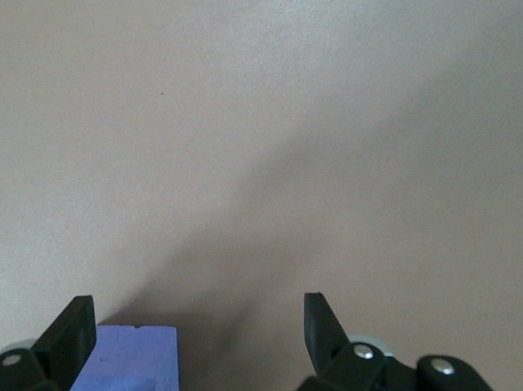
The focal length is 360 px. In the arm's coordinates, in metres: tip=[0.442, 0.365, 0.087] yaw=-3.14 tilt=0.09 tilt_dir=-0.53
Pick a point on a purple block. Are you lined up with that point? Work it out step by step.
Purple block: pixel (133, 358)
Going straight down, the gripper lands at: (218, 242)
Gap right in the picture ~ -0.050 m
Gap up in the picture ~ -0.063 m
Picture right, in the arm's axes = (cos(yaw), sin(yaw)) = (cos(-3.14), sin(-3.14)) = (-1.000, -0.002)
Picture up, in the arm's axes = (-sin(yaw), cos(yaw)) = (0.002, -1.000)
Move = gap right * picture right + gap up * picture up = -0.050 * (-1.000, -0.002) + (-0.063) * (0.002, -1.000) = (0.050, 0.063) m
New position = tip + move = (0.442, 0.365) + (0.050, 0.063) = (0.492, 0.428) m
Distance to move = sqrt(0.050**2 + 0.063**2) = 0.080 m
Lined up (within 0.02 m)? 0.080 >= 0.02, so no
